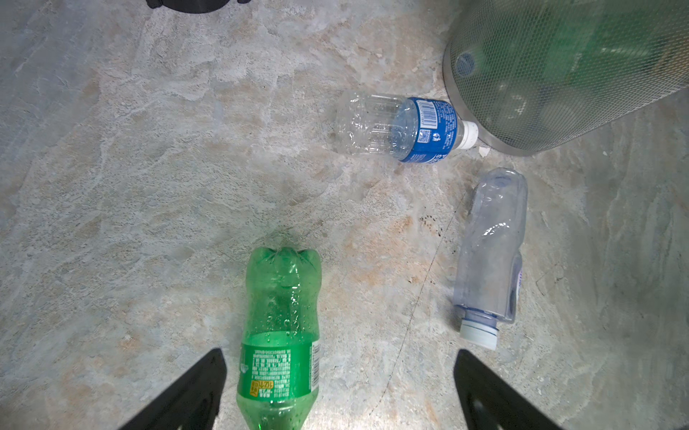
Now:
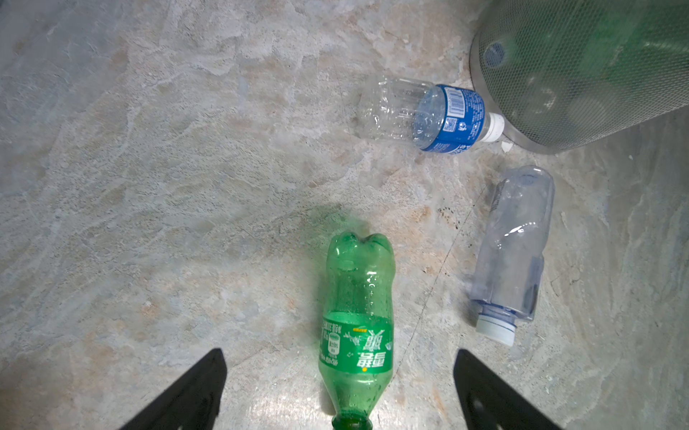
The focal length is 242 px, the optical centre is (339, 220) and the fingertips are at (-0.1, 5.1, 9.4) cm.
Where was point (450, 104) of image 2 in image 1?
[422, 116]
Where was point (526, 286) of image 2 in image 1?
[511, 287]
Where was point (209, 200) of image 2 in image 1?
[188, 226]
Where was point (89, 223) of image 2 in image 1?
[63, 258]
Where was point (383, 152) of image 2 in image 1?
[362, 165]
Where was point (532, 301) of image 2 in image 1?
[512, 302]
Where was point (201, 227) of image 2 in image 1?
[180, 254]
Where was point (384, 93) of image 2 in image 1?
[357, 109]
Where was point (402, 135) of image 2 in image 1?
[377, 149]
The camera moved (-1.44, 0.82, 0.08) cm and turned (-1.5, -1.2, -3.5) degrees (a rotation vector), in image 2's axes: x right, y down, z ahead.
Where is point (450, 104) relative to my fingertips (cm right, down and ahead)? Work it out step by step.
Same point in image 1: (422, 116)
Lens distortion: small
Corrected for the turn = (422, 116) rotated by (1.5, 1.2, 3.5) degrees = (435, 113)
Disparity in x = 435 - 450 = -15 px
Pixels from centre = 435 - 339 = 96 px
Depth = (focal length * move right - pixels from centre * move ahead) / disparity = (242 * (-1.44) - 96 * 0.08) / (-15) = (-348.48 - 7.68) / (-15) = -356.16 / (-15) = 23.7 cm
Right of the camera ~ 10.8 cm
Down from the camera ~ -10.7 cm
From the fingertips = (right, down, depth) - fingertips = (10.8, -10.7, 23.7) - (-0.1, 5.1, 9.4) = (10.9, -15.8, 14.3) cm
Between the fingers? no
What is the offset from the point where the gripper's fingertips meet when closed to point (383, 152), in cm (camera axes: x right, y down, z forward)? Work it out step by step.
Same point in image 1: (362, 165)
Lens distortion: small
Corrected for the turn = (362, 165) rotated by (1.5, 1.2, 3.5) degrees = (371, 160)
Disparity in x = 371 - 383 = -12 px
Pixels from centre = 371 - 339 = 32 px
Depth = (focal length * move right - pixels from centre * move ahead) / disparity = (242 * (-1.44) - 32 * 0.08) / (-12) = (-348.48 - 2.56) / (-12) = -351.04 / (-12) = 29.3 cm
Right of the camera ~ 5.3 cm
Down from the camera ~ -7.7 cm
From the fingertips = (right, down, depth) - fingertips = (5.3, -7.7, 29.3) - (-0.1, 5.1, 9.4) = (5.4, -12.8, 19.9) cm
Between the fingers? no
